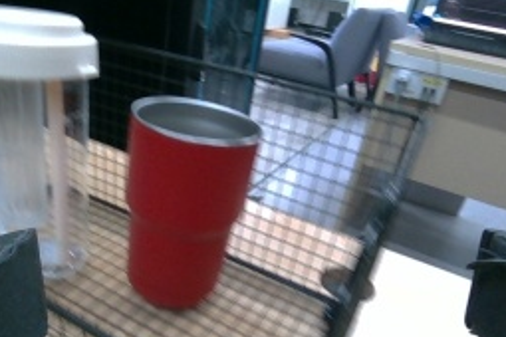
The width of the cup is 74 mm.
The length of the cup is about 150 mm.
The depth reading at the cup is 263 mm.
